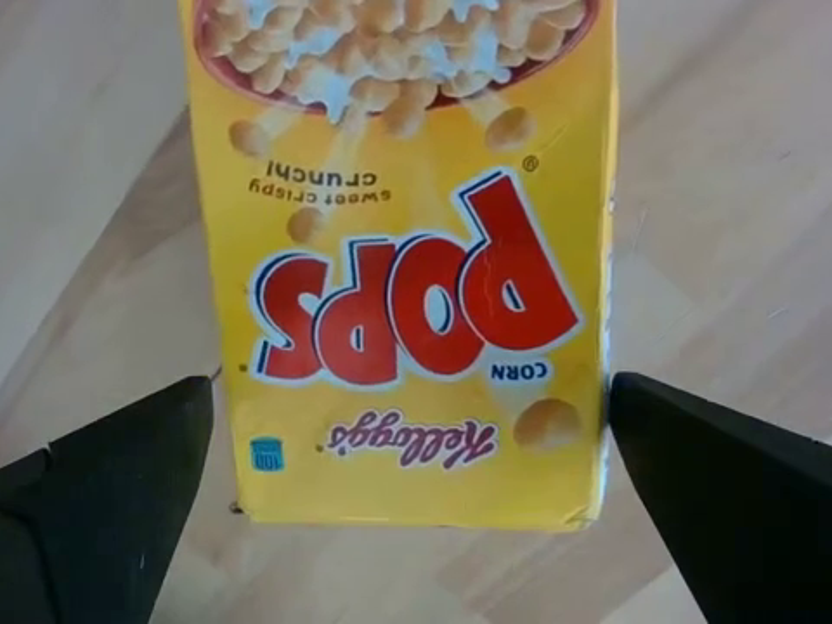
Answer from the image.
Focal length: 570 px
From the fingertips, how would one move along the gripper's axes to arrive at the box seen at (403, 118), in millimetres?
left: 5 millimeters; up: 52 millimeters; forward: 6 millimeters
